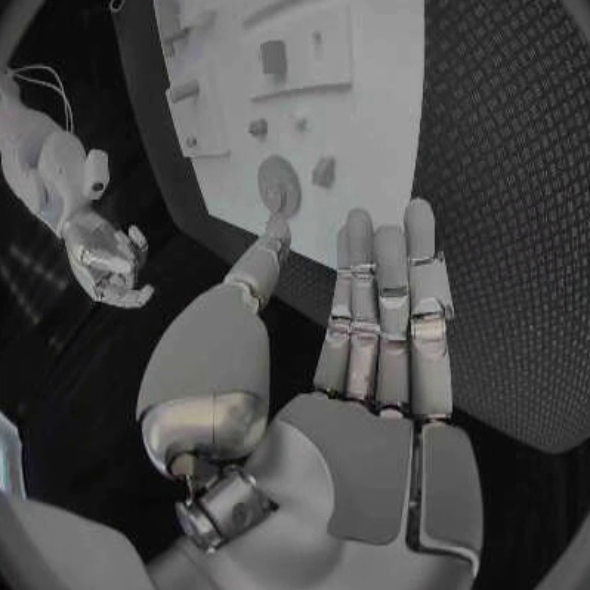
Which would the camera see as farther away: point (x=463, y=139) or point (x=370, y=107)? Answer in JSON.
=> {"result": "point (x=370, y=107)"}
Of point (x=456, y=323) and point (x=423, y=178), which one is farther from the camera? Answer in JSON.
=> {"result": "point (x=456, y=323)"}
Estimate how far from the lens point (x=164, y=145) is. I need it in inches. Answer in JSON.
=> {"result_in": 14.4}
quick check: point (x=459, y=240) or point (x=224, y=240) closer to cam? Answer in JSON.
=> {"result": "point (x=459, y=240)"}
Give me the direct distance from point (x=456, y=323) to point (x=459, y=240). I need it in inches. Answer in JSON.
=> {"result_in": 3.2}
